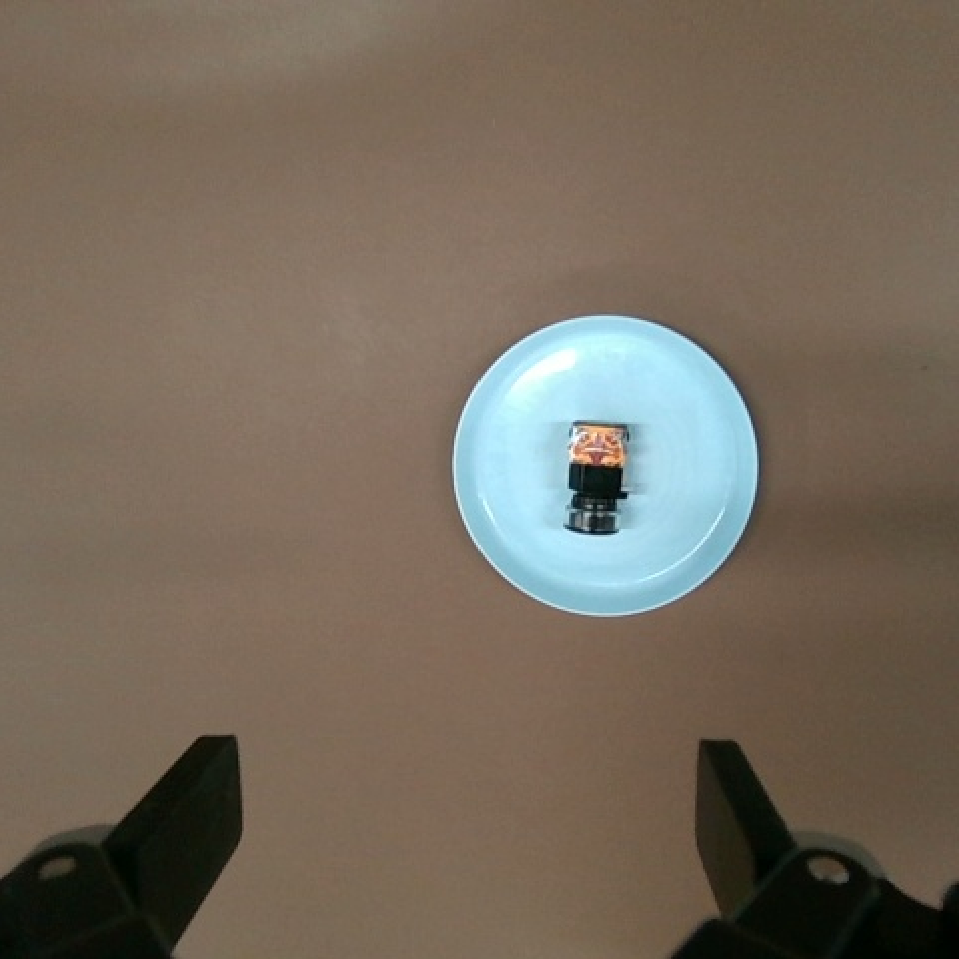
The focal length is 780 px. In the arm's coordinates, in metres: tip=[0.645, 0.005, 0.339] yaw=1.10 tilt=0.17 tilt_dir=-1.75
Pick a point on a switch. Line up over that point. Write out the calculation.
Switch: at (593, 479)
Where the gripper would land: (586, 520)
Error right in the image: about 0.004 m
Error up in the image: about 0.025 m
Image right, in the arm's axes = (cos(yaw), sin(yaw)) = (cos(1.10), sin(1.10)) = (0.454, 0.891)
Image up, in the arm's axes = (-sin(yaw), cos(yaw)) = (-0.891, 0.454)
Move = error right * image right + error up * image up = 0.004 * (0.454, 0.891) + 0.025 * (-0.891, 0.454) = (-0.020, 0.015) m
Goal = tip + move = (0.645, 0.005) + (-0.020, 0.015) = (0.625, 0.020) m
Length of the move = sqrt((-0.020)^2 + 0.015^2) = 0.025 m
Lined up already (within 0.02 m)? 0.025 >= 0.02, so no
